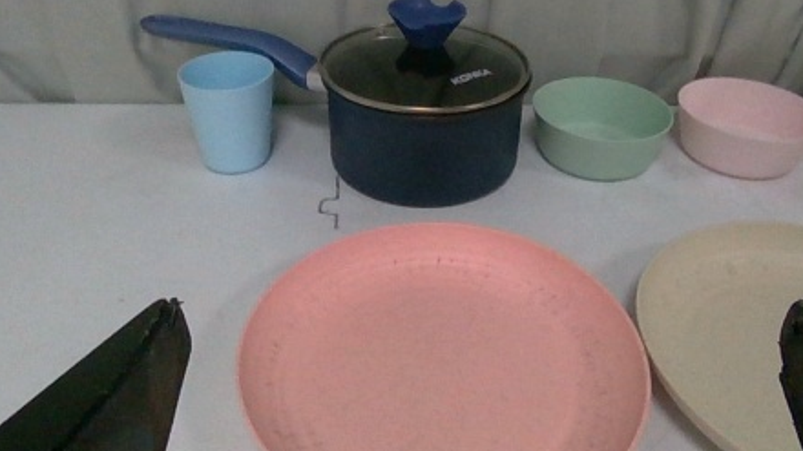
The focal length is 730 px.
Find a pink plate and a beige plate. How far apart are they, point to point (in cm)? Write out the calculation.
Pink plate: pixel (446, 380), depth ≈ 42.5 cm
Beige plate: pixel (718, 293), depth ≈ 48.1 cm
Offset in the image plane ≈ 18.8 cm
Depth offset = 48.1 - 42.5 = 5.6 cm
Straight-line distance = sqrt(offset in the image plane^2 + depth offset^2) = sqrt(18.8^2 + 5.6^2) = 19.6 cm
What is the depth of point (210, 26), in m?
0.636
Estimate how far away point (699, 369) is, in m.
0.422
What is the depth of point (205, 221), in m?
0.557
